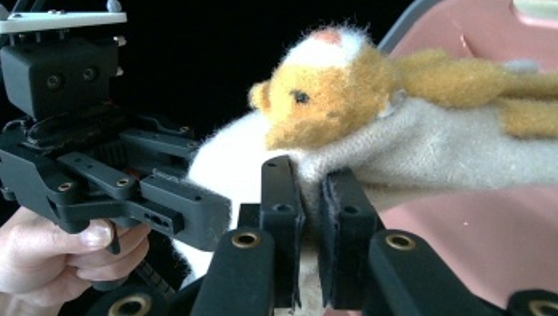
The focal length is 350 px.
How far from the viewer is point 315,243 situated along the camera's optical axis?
0.09 m

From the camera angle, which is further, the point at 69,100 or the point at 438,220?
the point at 438,220

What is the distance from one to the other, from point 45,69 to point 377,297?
0.17 metres

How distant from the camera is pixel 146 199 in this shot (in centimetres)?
14.1

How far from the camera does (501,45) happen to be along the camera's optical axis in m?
0.26

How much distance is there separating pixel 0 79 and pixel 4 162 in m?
0.70

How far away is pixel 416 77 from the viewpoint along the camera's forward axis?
0.382ft

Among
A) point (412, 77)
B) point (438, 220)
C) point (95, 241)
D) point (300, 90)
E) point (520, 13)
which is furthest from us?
point (438, 220)

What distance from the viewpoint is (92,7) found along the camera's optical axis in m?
0.69

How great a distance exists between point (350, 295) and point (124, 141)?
154 millimetres

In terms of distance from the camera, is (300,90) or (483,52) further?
(483,52)

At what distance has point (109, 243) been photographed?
0.16 meters

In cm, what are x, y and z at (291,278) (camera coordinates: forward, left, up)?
(7.6, -0.3, -2.6)

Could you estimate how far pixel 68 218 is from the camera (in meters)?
0.14

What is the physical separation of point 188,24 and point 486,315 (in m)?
0.83

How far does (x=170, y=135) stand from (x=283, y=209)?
13.0 cm

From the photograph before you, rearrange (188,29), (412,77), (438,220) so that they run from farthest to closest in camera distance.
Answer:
(188,29)
(438,220)
(412,77)

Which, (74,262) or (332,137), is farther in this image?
(74,262)

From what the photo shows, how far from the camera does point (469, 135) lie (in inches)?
4.30

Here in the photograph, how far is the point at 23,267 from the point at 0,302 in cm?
5.9

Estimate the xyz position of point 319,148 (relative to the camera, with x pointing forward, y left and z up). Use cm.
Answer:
(10.1, -1.2, 0.3)

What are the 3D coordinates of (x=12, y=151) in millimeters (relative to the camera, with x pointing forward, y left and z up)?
(157, 124, 3)

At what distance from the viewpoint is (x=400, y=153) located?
0.10m
